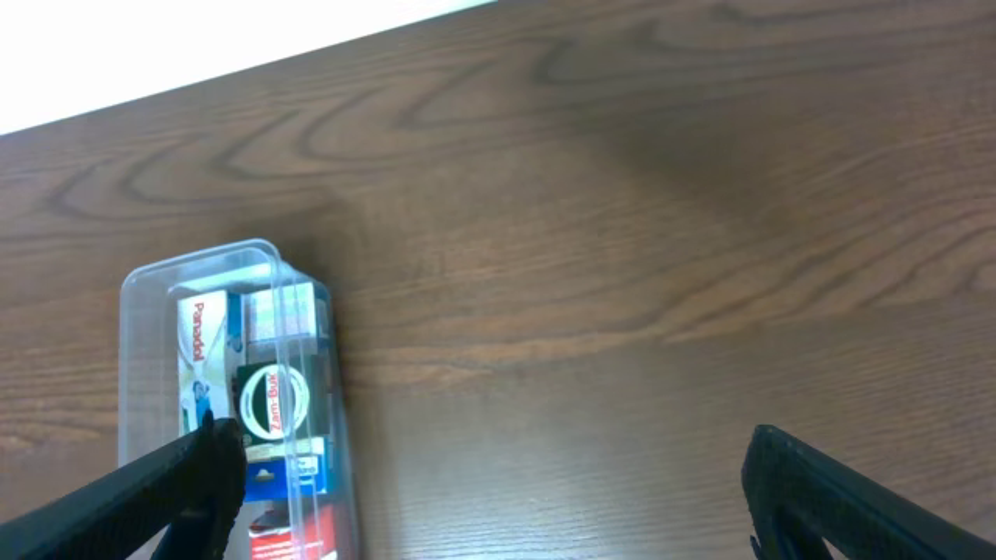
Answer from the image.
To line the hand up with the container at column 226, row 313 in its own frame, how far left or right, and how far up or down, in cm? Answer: It's 21.5 centimeters left and 12.1 centimeters down.
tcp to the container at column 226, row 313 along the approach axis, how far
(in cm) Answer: 27.9 centimeters forward.
